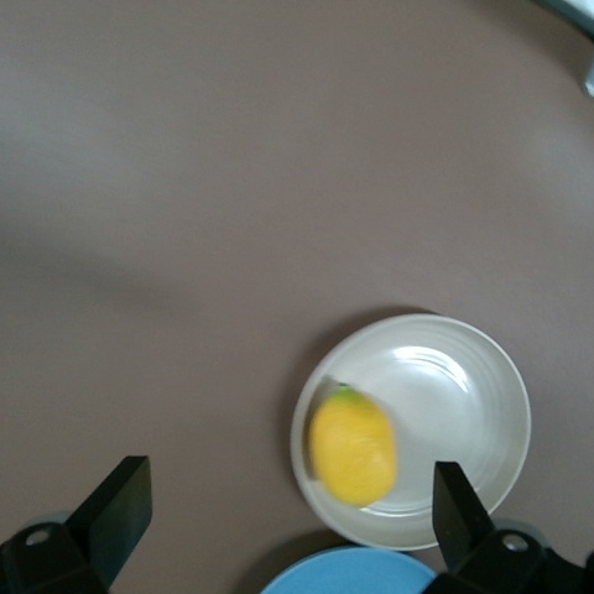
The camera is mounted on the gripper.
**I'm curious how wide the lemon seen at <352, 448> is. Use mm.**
I'd say 78 mm.

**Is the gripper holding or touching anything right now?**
No, it appears to be empty.

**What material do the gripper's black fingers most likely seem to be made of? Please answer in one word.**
Plastic

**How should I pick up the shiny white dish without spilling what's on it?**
Keep it level and lift gently.

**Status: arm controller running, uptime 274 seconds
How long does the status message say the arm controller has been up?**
274 seconds

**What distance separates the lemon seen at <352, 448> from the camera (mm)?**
It's 343 mm away.

